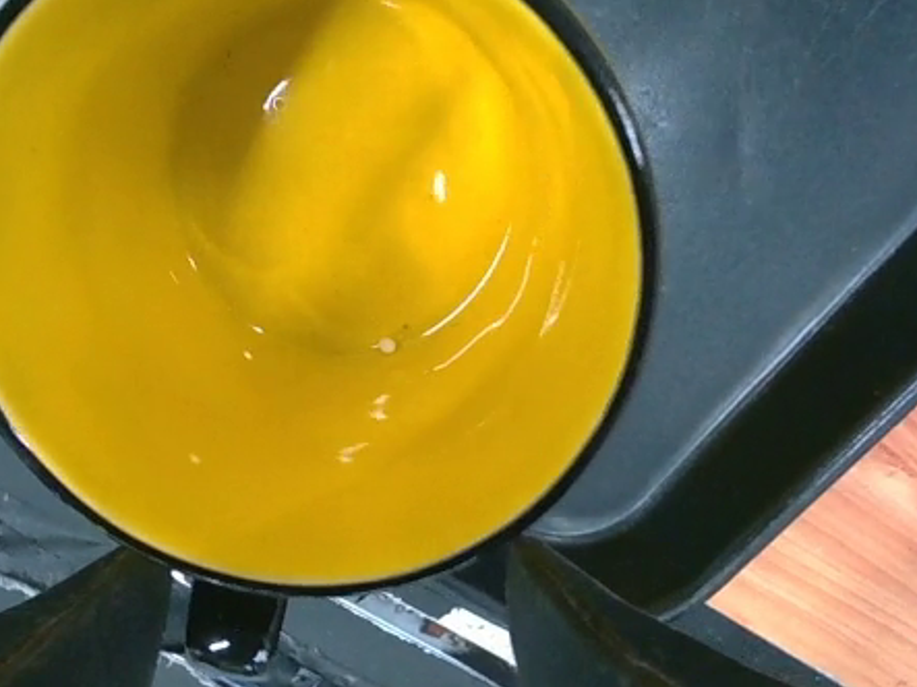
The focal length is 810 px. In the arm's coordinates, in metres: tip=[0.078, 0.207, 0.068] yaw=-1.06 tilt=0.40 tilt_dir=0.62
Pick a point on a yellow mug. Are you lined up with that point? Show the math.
Yellow mug: at (290, 236)
Where the gripper would land: (355, 428)
Gap right in the picture ~ -0.012 m
Gap up in the picture ~ 0.049 m
Picture right, in the arm's axes = (cos(yaw), sin(yaw)) = (cos(-1.06), sin(-1.06)) = (0.489, -0.872)
Picture up, in the arm's axes = (-sin(yaw), cos(yaw)) = (0.872, 0.489)
Move = gap right * picture right + gap up * picture up = -0.012 * (0.489, -0.872) + 0.049 * (0.872, 0.489) = (0.037, 0.034) m
Target = tip + move = (0.078, 0.207) + (0.037, 0.034) = (0.115, 0.241) m
Length of the move = sqrt(0.037**2 + 0.034**2) = 0.050 m
Lined up (within 0.02 m)? 0.050 >= 0.02, so no
